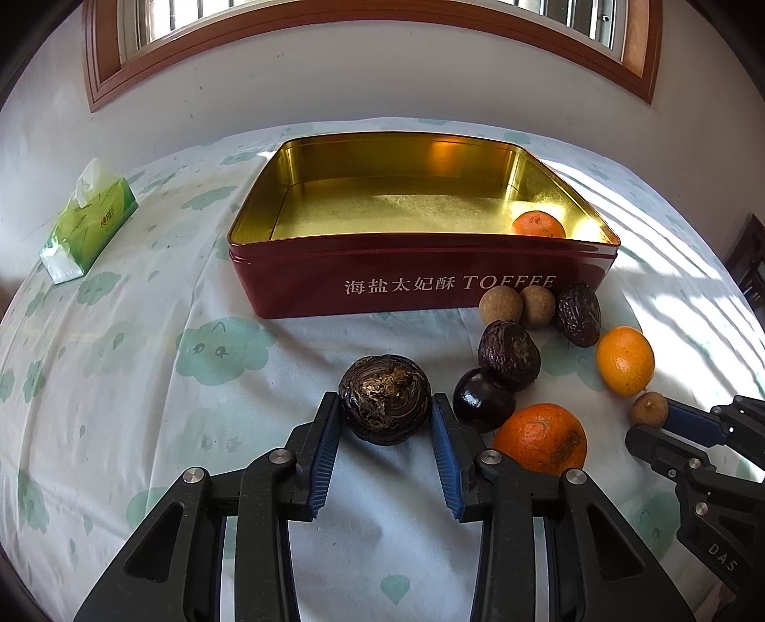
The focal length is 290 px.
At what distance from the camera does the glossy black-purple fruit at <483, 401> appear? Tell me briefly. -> 11.0 cm.
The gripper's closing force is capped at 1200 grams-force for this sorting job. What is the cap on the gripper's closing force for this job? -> The closing force is capped at 1200 grams-force.
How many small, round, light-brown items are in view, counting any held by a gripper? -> There are three small, round, light-brown items.
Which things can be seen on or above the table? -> There is a dark red tin, a green pack of tissues, orange fruits, dark round and wrinkled fruits, small brown round items, and black grippers.
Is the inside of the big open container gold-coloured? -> Yes, the inside of the container is gold-coloured.
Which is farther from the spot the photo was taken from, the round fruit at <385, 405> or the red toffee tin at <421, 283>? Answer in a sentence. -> The red toffee tin is farther.
